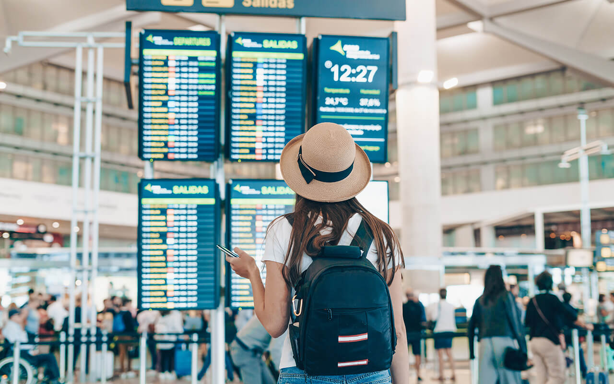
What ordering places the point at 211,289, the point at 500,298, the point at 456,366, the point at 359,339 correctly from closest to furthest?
1. the point at 359,339
2. the point at 211,289
3. the point at 500,298
4. the point at 456,366

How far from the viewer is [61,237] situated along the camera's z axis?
37062mm

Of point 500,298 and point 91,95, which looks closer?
point 500,298

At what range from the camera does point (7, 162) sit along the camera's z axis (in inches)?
1312

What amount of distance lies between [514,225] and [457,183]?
5137mm

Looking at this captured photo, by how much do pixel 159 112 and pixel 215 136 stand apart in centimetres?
53

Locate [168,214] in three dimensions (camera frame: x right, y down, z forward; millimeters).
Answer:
(-1197, 192, 5254)

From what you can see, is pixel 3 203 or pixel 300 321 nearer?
pixel 300 321

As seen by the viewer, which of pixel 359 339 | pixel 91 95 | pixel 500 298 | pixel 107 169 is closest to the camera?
pixel 359 339

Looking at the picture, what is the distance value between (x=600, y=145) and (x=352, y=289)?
2016cm

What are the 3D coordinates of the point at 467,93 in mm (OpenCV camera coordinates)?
(11234, -6901, 42688)

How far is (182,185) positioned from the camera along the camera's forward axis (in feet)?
17.3

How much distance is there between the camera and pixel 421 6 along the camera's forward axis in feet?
69.5

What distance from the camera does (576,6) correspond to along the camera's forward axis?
86.0ft

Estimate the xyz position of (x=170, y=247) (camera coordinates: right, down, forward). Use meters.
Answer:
(-1.18, 0.48, 5.23)

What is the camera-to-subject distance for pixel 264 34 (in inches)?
213

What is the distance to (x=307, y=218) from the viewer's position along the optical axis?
226 centimetres

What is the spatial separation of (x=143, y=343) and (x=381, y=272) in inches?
219

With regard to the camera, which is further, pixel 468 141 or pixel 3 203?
pixel 468 141

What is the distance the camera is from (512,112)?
135 feet

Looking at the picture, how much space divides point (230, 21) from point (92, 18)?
17.8 feet

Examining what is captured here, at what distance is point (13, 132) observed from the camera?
3403 centimetres

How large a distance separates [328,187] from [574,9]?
28014 mm
